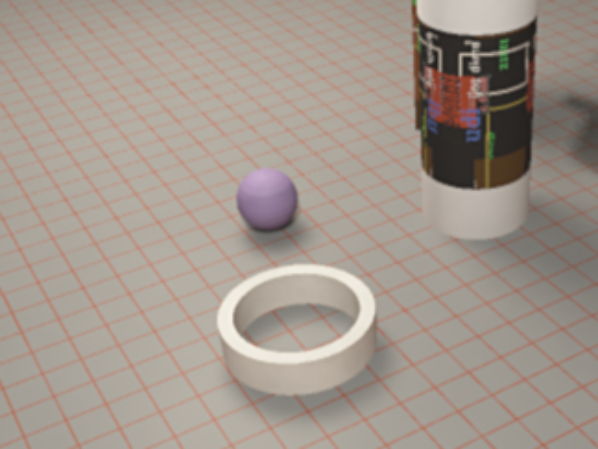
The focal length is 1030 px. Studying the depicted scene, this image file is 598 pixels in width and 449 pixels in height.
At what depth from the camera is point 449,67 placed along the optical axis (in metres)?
0.637

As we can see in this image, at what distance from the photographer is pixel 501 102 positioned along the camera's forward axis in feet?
2.113

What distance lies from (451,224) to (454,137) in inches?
2.70

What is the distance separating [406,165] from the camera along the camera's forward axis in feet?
2.596

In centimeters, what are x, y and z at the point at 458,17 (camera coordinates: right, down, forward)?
(9.6, -12.4, 61.6)

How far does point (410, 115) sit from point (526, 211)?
18.0 cm

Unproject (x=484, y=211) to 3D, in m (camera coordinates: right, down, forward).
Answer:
(0.125, -0.009, 0.687)

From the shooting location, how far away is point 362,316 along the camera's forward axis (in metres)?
0.603

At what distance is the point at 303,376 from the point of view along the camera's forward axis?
22.87 inches

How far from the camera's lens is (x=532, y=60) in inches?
25.47

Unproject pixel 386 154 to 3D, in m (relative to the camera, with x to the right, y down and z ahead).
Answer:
(0.069, -0.055, 0.808)

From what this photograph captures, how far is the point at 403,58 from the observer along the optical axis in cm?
95.4

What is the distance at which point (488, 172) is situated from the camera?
671mm

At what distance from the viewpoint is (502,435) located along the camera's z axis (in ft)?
1.790
